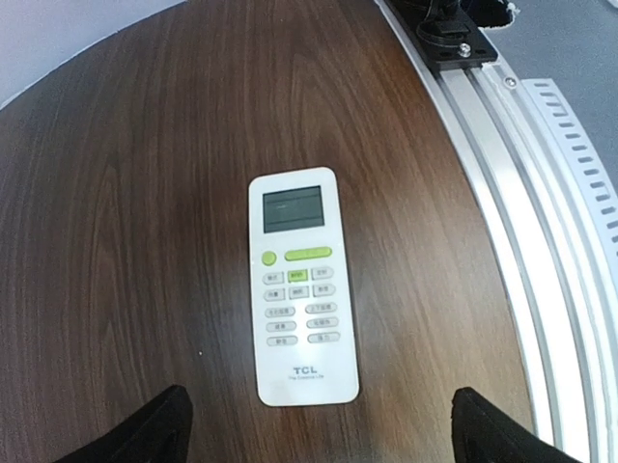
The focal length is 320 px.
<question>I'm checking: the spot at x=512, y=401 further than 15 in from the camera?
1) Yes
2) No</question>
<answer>2)</answer>
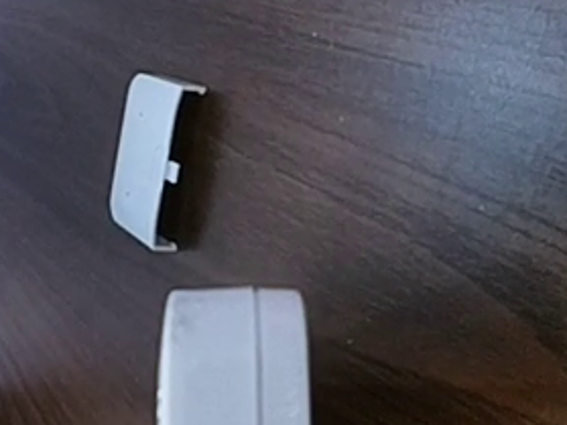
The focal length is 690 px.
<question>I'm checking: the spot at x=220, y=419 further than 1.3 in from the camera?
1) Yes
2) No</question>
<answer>1)</answer>
